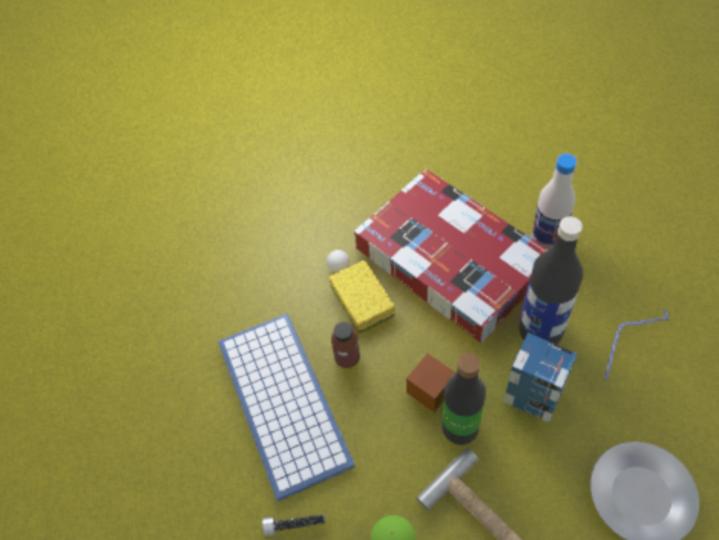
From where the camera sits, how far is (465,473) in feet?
3.804

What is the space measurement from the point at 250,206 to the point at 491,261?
489mm

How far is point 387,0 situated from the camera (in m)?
1.813

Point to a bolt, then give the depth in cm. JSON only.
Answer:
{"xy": [290, 523], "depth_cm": 112.7}

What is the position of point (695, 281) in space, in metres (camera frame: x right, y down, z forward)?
(0.595, 0.020, 1.336)

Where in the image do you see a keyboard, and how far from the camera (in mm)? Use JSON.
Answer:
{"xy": [285, 407], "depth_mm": 1238}

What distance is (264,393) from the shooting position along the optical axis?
1.250 m

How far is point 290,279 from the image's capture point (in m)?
1.390

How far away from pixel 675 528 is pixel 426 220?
0.636 metres

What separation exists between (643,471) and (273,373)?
0.603 metres

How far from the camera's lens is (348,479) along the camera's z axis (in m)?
1.181

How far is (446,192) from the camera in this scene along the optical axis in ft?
4.621

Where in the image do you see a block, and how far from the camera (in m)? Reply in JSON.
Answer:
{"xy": [428, 382], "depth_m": 1.200}

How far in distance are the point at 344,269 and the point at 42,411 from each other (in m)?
0.566

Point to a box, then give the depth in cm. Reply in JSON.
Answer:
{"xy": [538, 376], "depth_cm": 111.3}

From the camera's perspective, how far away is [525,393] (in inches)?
46.15

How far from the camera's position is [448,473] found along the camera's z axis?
1.150m

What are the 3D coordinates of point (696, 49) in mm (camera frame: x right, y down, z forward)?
(744, -485, 1657)
